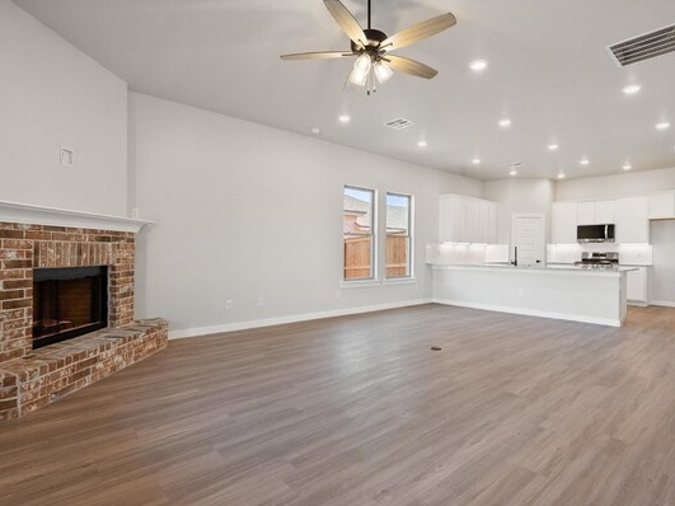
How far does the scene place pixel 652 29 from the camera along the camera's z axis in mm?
3190

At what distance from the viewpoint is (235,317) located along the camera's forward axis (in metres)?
5.51

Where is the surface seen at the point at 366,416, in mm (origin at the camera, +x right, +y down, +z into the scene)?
(210, 1177, 2747)

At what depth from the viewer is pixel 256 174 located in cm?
573

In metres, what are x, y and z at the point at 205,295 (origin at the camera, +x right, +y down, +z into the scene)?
(-1.81, 0.58, 5.22)

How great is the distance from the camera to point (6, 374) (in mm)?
2665

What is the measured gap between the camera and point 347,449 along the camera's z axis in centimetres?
230

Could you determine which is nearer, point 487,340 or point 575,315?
point 487,340

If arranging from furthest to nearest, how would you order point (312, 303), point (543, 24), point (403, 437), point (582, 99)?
point (312, 303) > point (582, 99) > point (543, 24) > point (403, 437)

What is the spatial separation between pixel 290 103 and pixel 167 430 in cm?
396

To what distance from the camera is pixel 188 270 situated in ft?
16.6

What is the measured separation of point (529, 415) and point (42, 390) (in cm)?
361

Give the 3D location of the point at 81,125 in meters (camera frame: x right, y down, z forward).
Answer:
(-2.53, -1.26, 3.78)

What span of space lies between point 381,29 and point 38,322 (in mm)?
3996

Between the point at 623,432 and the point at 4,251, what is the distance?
4.57 metres

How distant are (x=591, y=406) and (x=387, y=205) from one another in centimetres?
534

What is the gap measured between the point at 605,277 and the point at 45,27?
7796 mm

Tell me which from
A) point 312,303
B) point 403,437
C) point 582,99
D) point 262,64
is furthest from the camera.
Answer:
point 312,303

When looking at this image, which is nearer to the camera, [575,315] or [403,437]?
[403,437]

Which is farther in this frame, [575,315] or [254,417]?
[575,315]

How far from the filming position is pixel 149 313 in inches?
187

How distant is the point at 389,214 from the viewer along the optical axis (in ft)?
25.8

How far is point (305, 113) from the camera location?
5.29 metres
